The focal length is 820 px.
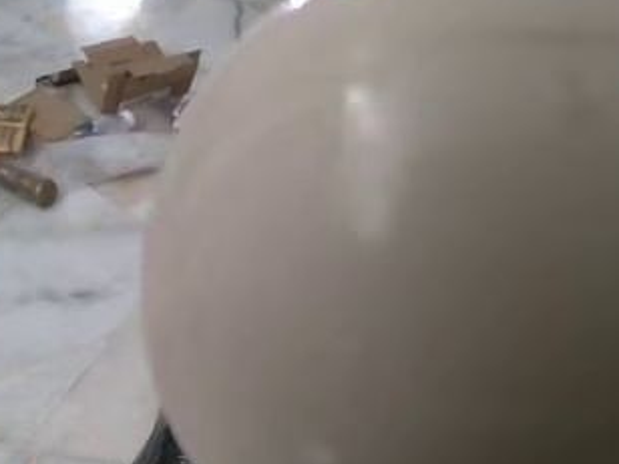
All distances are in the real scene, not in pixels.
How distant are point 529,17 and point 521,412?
0.034 meters

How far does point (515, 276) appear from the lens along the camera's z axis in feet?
0.215

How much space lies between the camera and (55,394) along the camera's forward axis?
3.128 feet

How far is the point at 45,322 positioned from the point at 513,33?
103.2cm

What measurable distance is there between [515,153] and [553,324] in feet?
0.046

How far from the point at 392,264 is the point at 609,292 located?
1.8 centimetres

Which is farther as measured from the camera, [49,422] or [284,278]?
[49,422]

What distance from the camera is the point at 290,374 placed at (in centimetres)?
6.8

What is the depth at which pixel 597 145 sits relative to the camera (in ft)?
0.226

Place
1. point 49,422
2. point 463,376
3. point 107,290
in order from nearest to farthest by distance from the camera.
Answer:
point 463,376
point 49,422
point 107,290

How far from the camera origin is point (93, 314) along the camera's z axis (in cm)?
104.8

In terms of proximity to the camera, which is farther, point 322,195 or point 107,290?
point 107,290

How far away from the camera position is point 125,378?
3.208 feet

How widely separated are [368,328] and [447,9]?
29 mm

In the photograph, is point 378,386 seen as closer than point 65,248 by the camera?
Yes

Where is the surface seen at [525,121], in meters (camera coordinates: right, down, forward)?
(0.018, -0.009, 0.068)

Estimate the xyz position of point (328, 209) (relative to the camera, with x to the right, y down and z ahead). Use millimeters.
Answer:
(2, -2, 68)

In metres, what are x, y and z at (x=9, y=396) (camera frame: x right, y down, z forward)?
(-0.352, 0.194, 0.947)

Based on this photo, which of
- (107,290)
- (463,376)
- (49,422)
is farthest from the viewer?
(107,290)

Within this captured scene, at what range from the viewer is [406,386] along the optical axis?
0.065 m

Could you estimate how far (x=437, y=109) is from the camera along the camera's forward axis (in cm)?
6.9

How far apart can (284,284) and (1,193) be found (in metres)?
1.224

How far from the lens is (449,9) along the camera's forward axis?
74 mm
